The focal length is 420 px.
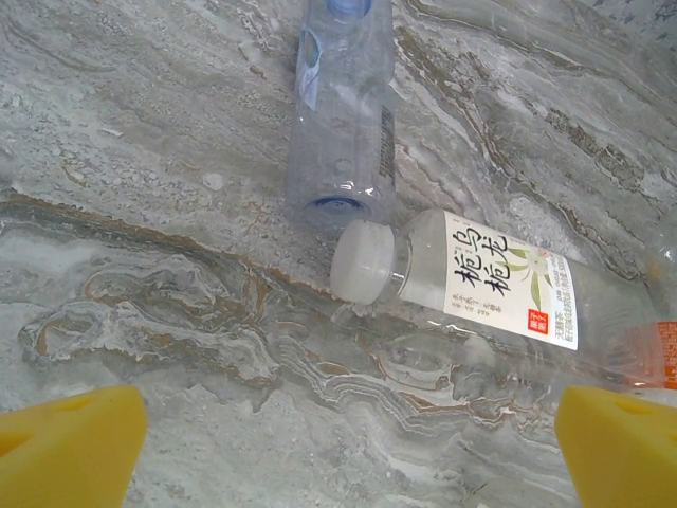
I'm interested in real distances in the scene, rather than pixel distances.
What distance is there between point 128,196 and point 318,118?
99mm

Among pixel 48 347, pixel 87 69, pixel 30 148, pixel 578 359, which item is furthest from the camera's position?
pixel 578 359

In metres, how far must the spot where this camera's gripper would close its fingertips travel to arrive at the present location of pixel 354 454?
0.121

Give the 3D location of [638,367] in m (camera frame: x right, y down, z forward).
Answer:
(0.178, 0.068, 0.247)

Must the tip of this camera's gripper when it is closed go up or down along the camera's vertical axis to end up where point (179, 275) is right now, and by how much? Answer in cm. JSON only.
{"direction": "up", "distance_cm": 2.5}

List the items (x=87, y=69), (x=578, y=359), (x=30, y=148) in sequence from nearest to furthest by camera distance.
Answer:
(x=30, y=148) → (x=87, y=69) → (x=578, y=359)

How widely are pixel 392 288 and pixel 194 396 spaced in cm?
10.0

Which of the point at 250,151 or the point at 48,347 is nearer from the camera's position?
the point at 48,347

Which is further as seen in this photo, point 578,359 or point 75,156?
point 578,359

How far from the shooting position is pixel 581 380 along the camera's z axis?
264 mm

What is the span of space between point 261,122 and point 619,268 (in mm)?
294

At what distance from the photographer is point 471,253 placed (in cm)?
20.5

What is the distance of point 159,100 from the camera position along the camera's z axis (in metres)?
0.220

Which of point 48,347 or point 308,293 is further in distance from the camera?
point 308,293

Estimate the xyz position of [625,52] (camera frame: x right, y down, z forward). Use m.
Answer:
(0.320, -0.230, 0.466)

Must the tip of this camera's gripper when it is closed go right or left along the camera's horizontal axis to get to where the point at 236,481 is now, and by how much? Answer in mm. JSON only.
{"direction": "left", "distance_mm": 47}

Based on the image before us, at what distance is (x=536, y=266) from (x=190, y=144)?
194 millimetres

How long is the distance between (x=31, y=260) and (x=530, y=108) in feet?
1.200

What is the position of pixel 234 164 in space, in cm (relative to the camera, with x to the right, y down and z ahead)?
(-5.9, -4.9, 22.5)

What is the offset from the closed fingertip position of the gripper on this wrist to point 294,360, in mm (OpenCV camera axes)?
(-25, 16, 109)

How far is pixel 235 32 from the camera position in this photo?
25.5cm

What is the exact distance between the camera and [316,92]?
0.213m

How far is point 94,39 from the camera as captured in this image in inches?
8.55

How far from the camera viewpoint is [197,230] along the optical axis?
8.05 inches

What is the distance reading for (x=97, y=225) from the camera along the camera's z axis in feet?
0.615

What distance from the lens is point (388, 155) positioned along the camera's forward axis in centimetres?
20.3

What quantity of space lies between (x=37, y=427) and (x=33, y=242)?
13.5 cm
